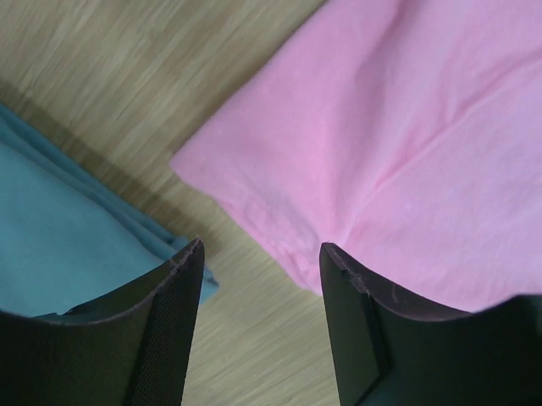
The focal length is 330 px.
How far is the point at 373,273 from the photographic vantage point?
10.2 cm

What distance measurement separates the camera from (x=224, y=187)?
23.9cm

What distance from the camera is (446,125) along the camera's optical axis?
0.716 feet

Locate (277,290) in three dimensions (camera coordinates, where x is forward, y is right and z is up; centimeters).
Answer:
(28.3, 0.5, -7.3)

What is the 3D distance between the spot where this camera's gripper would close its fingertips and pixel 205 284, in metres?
0.100

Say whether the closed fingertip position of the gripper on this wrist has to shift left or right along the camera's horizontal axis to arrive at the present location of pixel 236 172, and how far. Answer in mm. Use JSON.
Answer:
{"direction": "left", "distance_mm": 21}

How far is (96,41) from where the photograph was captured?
0.640ft

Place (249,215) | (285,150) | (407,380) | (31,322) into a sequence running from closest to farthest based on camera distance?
1. (31,322)
2. (407,380)
3. (285,150)
4. (249,215)

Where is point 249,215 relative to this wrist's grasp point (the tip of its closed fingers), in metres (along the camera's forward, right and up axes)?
(0.100, -0.013, 0.010)

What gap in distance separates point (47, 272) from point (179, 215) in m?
0.091

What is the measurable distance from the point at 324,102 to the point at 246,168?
0.068m

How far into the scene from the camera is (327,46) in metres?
0.197

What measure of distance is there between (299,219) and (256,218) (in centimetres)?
3.2

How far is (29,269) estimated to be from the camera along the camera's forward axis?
203mm

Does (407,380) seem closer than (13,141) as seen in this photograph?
Yes

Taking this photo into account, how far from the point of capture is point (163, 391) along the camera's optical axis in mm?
88

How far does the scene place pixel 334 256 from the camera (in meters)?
0.121

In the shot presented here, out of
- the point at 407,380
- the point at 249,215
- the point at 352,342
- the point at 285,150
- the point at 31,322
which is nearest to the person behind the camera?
the point at 31,322

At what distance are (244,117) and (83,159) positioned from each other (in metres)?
0.116

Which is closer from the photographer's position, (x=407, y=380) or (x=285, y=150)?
(x=407, y=380)

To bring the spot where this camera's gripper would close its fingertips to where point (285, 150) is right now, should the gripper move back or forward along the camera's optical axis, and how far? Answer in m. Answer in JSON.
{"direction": "forward", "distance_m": 0.077}

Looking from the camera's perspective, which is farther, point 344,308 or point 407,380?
point 344,308

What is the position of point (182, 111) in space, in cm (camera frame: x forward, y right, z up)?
(21.4, -5.8, 6.1)

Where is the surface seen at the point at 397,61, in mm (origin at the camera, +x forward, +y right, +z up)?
(201, 76, 87)

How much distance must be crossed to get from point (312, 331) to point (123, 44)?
270mm

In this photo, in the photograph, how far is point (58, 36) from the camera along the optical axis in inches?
7.64

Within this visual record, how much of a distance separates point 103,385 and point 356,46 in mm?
204
